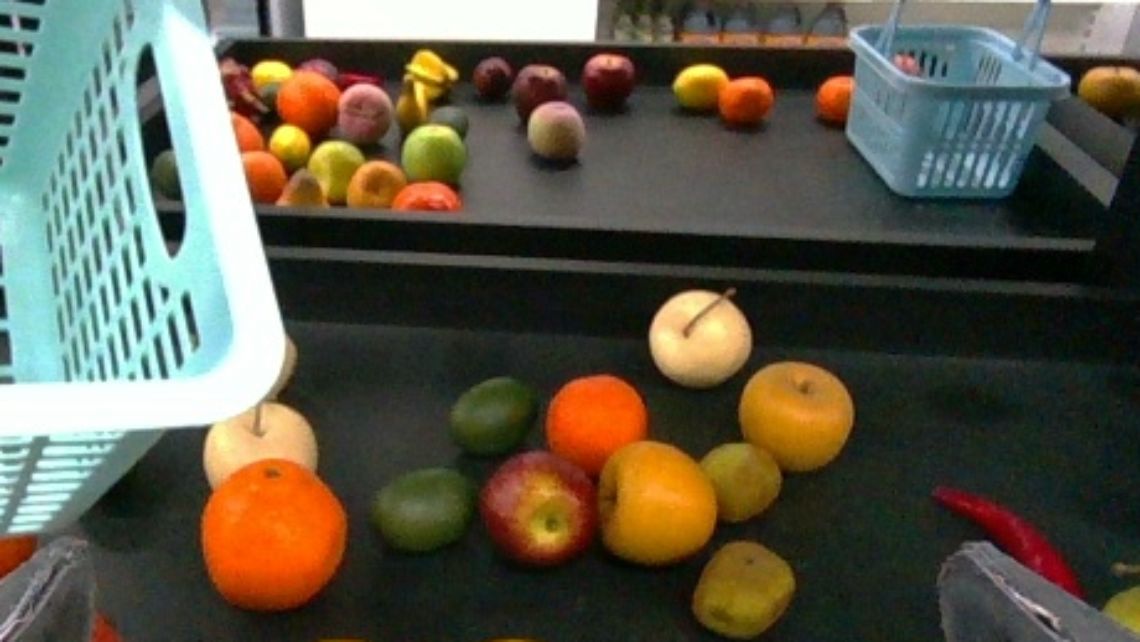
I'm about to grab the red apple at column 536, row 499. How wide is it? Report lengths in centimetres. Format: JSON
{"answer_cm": 8.0}
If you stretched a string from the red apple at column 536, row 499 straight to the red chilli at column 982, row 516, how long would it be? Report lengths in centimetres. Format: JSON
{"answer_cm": 34.0}
